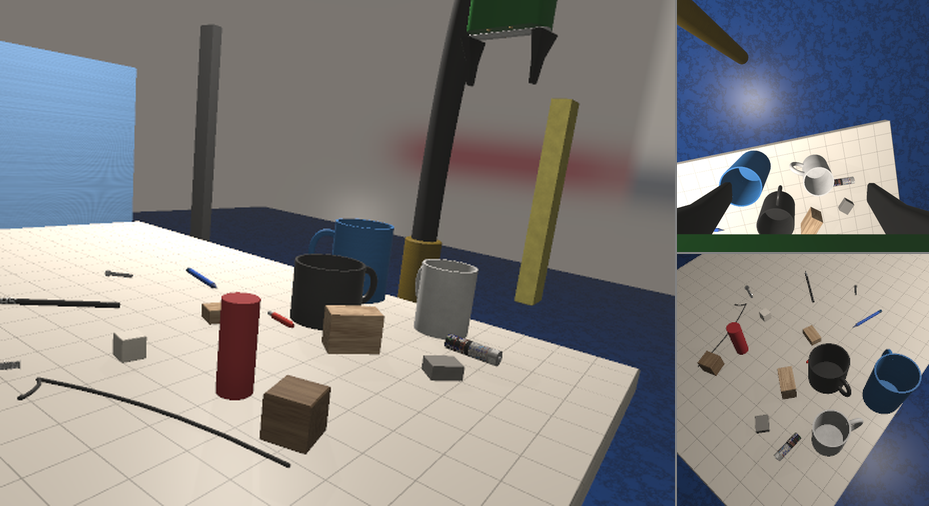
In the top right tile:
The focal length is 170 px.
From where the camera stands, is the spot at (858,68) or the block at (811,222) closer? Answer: The block at (811,222).
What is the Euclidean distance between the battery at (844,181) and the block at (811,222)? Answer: About 5.3 inches.
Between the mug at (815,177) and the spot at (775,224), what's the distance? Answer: About 6.8 inches.
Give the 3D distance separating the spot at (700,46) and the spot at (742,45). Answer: About 10.4 inches.
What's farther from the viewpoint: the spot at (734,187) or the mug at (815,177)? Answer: The mug at (815,177).
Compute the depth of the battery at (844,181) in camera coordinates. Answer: About 17.9 inches.
